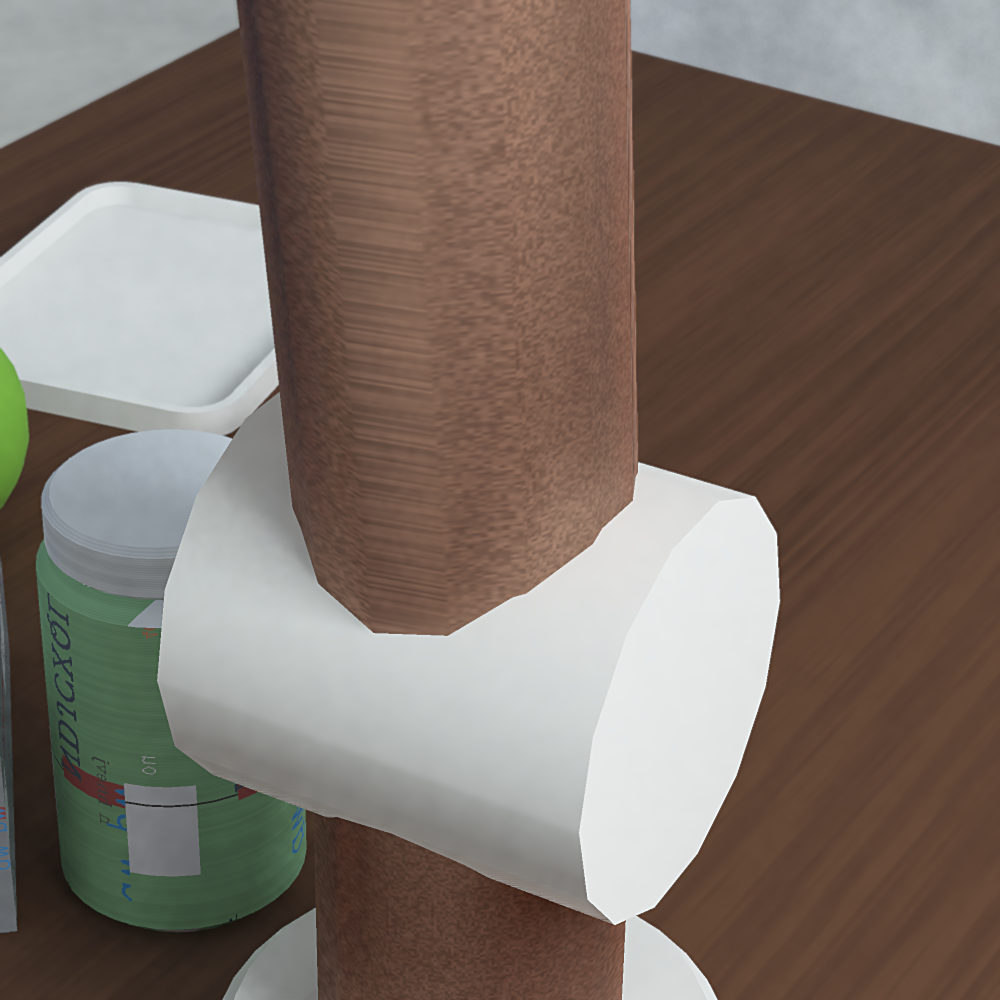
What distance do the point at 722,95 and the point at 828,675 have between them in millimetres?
430

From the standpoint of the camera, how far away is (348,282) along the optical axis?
50.4 centimetres

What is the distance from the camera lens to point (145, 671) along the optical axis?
68.0 centimetres

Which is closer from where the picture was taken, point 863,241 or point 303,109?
point 303,109

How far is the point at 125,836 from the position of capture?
709 millimetres

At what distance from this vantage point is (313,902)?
0.742 m

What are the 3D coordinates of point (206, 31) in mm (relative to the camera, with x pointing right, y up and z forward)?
(-295, 471, 2828)

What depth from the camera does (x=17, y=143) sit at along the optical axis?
114.8 cm

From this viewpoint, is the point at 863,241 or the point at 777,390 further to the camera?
the point at 863,241

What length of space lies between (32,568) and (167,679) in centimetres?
30.8

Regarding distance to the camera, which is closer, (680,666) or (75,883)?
(680,666)

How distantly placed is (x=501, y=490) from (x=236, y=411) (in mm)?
432

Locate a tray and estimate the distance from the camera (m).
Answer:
[142,310], 1.019 m

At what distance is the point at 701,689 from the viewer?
1.901ft

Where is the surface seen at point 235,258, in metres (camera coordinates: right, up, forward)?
(-0.099, 0.091, 1.055)

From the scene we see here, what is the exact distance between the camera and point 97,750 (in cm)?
69.8

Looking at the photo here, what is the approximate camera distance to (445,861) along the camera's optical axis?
58.2cm

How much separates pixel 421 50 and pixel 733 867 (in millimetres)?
343
